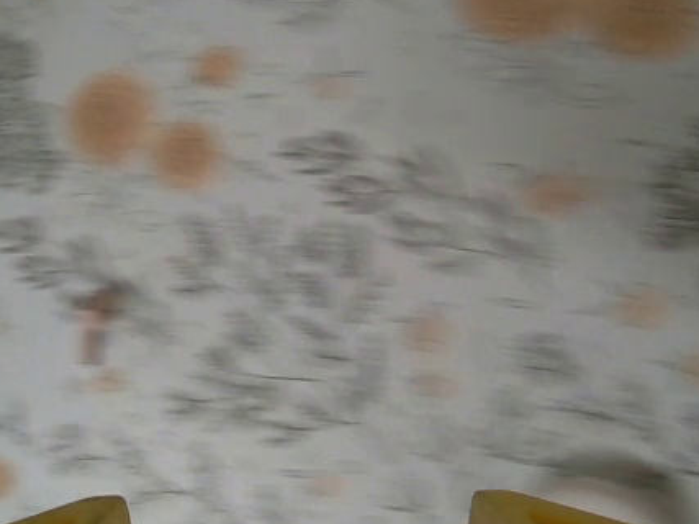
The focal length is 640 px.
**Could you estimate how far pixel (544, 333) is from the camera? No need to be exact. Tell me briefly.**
Pixel (544, 333) sits about 22 cm away.

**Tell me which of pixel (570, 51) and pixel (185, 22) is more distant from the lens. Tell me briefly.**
It would be pixel (185, 22).

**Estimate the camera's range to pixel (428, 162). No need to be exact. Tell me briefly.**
Roughly 24 cm.

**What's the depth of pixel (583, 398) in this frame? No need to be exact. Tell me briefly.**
22 cm from the camera.

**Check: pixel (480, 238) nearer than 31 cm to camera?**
Yep

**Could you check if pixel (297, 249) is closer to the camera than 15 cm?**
Nope

